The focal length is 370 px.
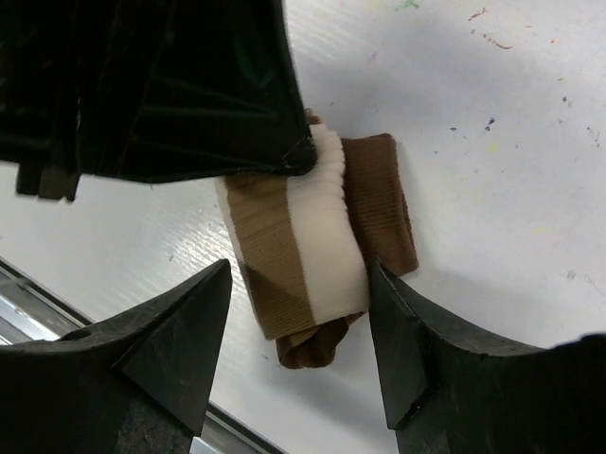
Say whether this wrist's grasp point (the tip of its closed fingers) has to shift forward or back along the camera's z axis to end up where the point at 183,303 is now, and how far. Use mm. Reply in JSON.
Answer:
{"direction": "back", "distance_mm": 49}

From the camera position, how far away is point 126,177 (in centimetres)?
9.8

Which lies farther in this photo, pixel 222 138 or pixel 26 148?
pixel 222 138

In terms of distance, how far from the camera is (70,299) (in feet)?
0.64

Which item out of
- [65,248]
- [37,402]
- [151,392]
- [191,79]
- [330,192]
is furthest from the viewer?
[65,248]

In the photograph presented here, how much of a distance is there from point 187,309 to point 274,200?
57mm

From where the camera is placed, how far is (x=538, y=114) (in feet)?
0.54

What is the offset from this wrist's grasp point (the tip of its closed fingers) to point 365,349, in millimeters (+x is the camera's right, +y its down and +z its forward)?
(30, 39, 22)

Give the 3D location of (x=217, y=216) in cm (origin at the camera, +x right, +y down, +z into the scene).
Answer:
(-4.6, -0.4, 18.5)

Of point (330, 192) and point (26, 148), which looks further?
point (330, 192)

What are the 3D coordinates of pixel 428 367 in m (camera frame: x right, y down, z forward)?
(0.022, 0.027, 0.070)

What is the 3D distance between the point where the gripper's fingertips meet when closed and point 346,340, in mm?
48

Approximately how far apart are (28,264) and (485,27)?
0.26 metres

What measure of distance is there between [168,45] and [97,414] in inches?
3.17

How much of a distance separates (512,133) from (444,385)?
142 millimetres

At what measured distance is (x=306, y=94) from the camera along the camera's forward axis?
0.18 m

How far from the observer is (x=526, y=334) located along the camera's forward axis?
0.529ft

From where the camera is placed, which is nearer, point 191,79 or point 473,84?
point 191,79

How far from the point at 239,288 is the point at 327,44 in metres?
0.13

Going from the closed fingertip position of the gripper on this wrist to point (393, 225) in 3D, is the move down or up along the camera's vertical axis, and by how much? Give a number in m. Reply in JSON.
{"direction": "up", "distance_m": 0.018}

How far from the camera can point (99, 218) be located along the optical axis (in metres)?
0.20

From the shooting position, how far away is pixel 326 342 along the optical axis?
0.14 metres

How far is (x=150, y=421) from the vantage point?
0.08 m

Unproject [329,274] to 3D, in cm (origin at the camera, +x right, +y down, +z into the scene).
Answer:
(0.7, 1.8, 13.4)

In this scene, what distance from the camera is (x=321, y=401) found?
173 mm

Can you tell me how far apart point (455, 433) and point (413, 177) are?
12.5cm

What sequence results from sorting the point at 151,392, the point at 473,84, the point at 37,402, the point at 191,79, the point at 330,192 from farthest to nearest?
1. the point at 473,84
2. the point at 330,192
3. the point at 191,79
4. the point at 151,392
5. the point at 37,402
